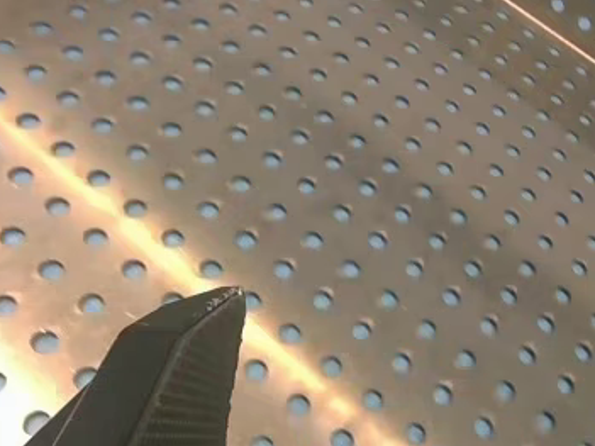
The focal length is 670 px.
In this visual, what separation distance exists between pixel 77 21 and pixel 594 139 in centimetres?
23.2

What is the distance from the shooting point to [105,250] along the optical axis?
217 mm

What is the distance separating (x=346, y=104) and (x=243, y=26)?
0.185 feet

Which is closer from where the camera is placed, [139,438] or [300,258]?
[139,438]

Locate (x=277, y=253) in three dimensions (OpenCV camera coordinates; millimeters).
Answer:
(-6, 10, 231)

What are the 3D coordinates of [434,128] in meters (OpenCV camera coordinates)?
(0.060, -0.041, 0.288)

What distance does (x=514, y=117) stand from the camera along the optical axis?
0.990 feet

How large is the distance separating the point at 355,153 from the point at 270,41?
6.5 centimetres

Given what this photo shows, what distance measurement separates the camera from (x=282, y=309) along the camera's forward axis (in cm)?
21.9

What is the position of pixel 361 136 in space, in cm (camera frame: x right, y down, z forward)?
(2.6, -3.5, 27.2)

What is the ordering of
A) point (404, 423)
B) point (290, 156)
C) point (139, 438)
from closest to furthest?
point (139, 438), point (404, 423), point (290, 156)

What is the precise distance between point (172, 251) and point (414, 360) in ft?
0.283

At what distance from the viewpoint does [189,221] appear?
0.230 metres

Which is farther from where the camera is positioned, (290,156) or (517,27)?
(517,27)

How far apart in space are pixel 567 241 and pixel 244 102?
14.1cm

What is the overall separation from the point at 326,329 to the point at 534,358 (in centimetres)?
7.6

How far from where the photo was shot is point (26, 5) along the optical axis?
0.877 feet

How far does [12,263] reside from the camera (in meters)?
0.207

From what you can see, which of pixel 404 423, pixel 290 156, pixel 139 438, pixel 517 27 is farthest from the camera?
pixel 517 27

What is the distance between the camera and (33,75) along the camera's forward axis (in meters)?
0.252

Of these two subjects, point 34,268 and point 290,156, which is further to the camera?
point 290,156

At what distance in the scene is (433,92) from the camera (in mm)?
298

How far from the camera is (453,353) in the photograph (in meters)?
0.222
